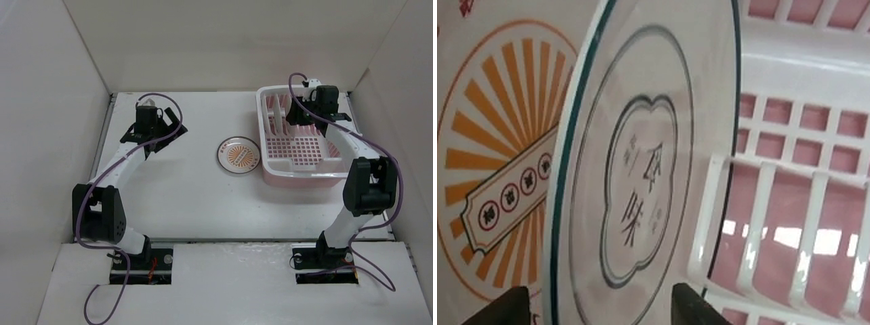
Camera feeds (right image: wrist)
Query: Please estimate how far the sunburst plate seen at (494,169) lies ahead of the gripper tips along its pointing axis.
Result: The sunburst plate seen at (494,169): 49 millimeters.
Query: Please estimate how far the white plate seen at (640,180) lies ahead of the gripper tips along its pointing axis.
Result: The white plate seen at (640,180): 50 millimeters.
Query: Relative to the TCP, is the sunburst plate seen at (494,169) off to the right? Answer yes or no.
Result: No
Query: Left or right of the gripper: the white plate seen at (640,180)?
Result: Pretty sure it's right.
